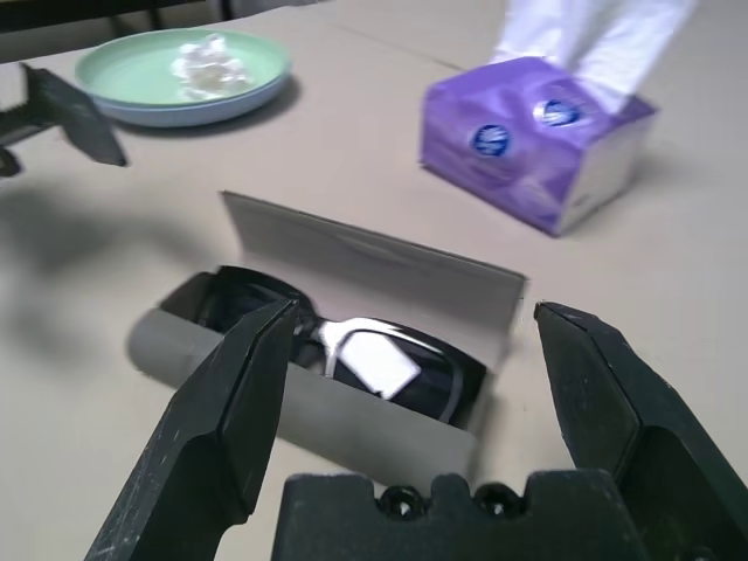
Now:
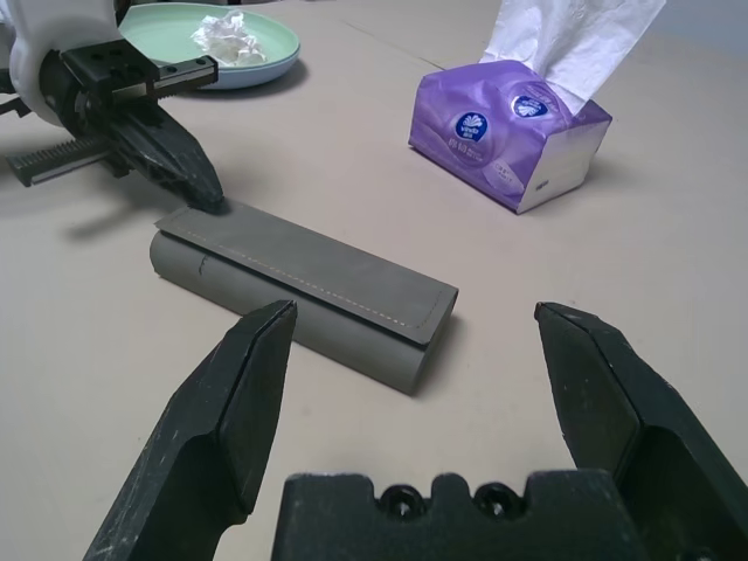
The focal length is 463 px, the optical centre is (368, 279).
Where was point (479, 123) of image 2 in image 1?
[501, 136]
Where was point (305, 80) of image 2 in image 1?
[299, 99]
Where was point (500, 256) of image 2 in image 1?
[543, 297]
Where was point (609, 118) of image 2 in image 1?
[655, 111]
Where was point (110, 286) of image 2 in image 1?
[83, 397]
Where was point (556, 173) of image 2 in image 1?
[596, 185]
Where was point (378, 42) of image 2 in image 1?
[374, 45]
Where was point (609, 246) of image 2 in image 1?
[671, 266]
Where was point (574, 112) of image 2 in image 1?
[612, 111]
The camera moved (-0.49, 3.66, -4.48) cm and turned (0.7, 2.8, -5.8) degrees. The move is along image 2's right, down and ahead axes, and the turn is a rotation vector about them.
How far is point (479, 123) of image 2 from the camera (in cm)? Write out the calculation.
Same point in image 1: (501, 136)
Lens distortion: small
With the camera's turn undone = (501, 136) rotated by (-0.7, -2.8, 5.8) degrees = (490, 157)
Shift in y = 157 - 123 = 34 px
Pixels from centre = 157 - 279 = -122 px
Depth = (focal length * move down - pixels from centre * move ahead) / shift = (463 * 3.66 - (-122) * (-4.48)) / 34 = (1694.58 - 546.56) / 34 = 1148.02 / 34 = 33.8 cm
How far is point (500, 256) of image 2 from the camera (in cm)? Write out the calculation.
Same point in image 1: (543, 297)
Lens distortion: small
With the camera's turn undone = (543, 297) rotated by (-0.7, -2.8, 5.8) degrees = (515, 318)
Shift in y = 318 - 256 = 62 px
Pixels from centre = 318 - 279 = 39 px
Depth = (focal length * move down - pixels from centre * move ahead) / shift = (463 * 3.66 - 39 * (-4.48)) / 62 = (1694.58 - (-174.72)) / 62 = 1869.3 / 62 = 30.1 cm
